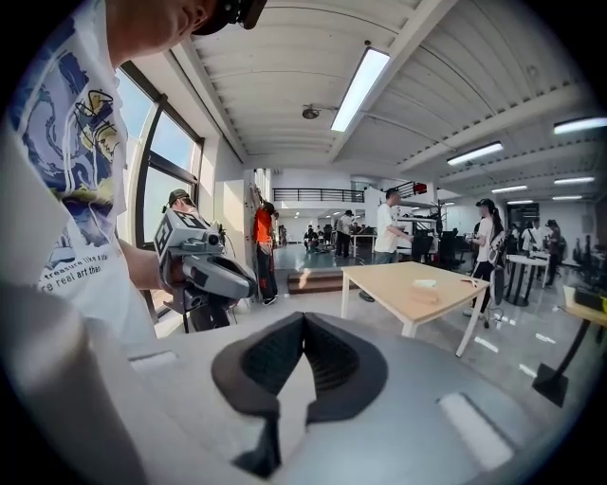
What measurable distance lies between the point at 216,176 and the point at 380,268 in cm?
237.4

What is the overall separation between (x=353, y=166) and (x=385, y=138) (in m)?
0.972

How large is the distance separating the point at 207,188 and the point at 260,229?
933 millimetres

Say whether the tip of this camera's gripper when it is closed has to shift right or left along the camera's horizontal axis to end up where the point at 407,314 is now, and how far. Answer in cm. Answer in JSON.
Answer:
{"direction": "right", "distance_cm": 50.8}

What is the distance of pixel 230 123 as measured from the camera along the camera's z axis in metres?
1.675

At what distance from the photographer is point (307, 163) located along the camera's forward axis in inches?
113.57

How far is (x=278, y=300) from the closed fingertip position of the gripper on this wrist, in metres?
2.400

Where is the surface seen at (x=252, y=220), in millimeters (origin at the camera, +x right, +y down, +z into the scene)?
(-761, -311, 2032)

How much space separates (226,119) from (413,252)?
3.815 m

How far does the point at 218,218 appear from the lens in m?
1.704

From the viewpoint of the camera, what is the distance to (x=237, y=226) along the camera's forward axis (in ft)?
5.687

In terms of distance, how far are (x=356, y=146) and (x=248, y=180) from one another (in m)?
2.586

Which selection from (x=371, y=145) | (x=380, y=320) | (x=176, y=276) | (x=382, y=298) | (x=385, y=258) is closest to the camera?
(x=176, y=276)

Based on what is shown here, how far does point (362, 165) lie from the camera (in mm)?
3027

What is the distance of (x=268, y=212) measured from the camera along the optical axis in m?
2.036

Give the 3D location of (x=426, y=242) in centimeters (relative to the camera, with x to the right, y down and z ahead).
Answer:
(229.8, 3.2, 222.8)

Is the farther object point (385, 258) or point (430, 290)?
point (385, 258)

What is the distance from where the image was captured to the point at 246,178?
3098 millimetres

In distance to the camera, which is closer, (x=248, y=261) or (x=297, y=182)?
(x=248, y=261)

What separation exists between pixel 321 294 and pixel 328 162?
2749mm

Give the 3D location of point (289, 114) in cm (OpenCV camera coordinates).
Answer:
(-21.4, -185.9, 168.1)

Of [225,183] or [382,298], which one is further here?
[225,183]

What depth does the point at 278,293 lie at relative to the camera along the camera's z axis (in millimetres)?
2554

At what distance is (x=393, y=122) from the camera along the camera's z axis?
5.416 feet

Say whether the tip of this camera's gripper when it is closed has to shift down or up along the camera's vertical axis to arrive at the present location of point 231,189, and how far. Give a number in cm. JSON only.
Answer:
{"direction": "up", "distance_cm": 72.2}

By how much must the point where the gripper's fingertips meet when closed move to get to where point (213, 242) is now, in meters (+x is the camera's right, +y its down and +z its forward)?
(-0.149, -0.052, 0.117)

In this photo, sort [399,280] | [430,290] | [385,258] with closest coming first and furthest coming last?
[430,290] → [399,280] → [385,258]
